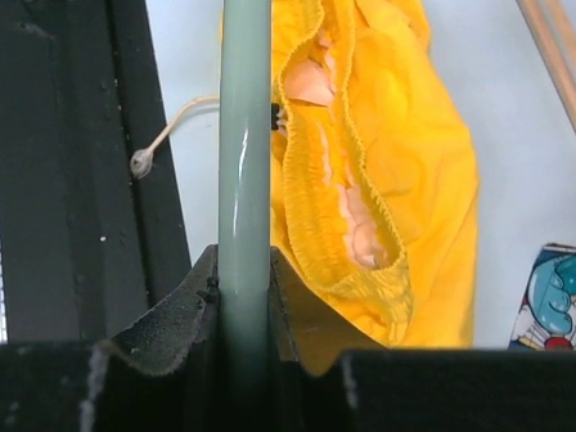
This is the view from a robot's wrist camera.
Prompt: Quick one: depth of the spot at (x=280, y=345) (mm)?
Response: Looks like 80 mm.

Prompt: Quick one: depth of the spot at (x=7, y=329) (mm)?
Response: Looks like 400 mm.

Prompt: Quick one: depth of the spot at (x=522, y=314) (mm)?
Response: Looks like 485 mm.

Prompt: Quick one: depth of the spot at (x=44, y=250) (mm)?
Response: Looks like 422 mm.

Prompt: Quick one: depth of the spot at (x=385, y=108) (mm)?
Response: Looks like 469 mm.

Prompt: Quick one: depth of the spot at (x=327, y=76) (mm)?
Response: Looks like 472 mm.

